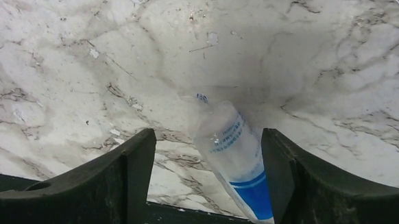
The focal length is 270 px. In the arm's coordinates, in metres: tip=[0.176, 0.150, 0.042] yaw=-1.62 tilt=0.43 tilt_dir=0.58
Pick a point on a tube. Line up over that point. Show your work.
Tube: at (233, 161)
Going straight down, the gripper lands at: (214, 121)
Gap right in the image ≈ 0.014 m
Gap up in the image ≈ -0.020 m
Image right, in the arm's axes = (cos(yaw), sin(yaw)) = (cos(-1.62), sin(-1.62)) = (-0.049, -0.999)
Image up, in the arm's axes = (-sin(yaw), cos(yaw)) = (0.999, -0.049)
Move = gap right × image right + gap up × image up = 0.014 × (-0.049, -0.999) + (-0.020) × (0.999, -0.049) = (-0.021, -0.013) m
Goal = tip + move = (0.176, 0.150) + (-0.021, -0.013) = (0.155, 0.137) m
Distance to move = √((-0.021)² + (-0.013)²) = 0.025 m
Already lined up (within 0.02 m)? 0.025 ≥ 0.02, so no
